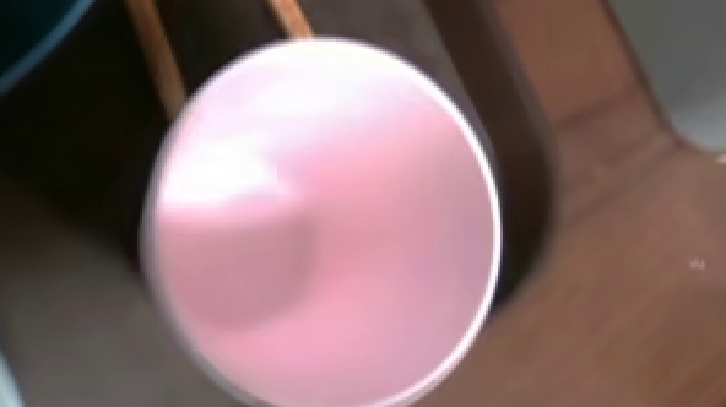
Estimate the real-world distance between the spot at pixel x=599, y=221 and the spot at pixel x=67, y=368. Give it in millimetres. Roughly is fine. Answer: About 188 millimeters.
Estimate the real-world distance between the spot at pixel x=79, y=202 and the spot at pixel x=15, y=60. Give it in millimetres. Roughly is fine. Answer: About 54 millimeters.
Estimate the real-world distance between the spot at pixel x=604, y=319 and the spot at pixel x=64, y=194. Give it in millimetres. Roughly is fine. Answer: About 188 millimeters.
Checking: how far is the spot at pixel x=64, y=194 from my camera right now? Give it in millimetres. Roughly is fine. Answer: About 216 millimeters.
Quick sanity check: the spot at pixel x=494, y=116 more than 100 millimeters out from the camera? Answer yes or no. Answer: Yes.
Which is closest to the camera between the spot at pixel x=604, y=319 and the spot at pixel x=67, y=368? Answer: The spot at pixel x=67, y=368.
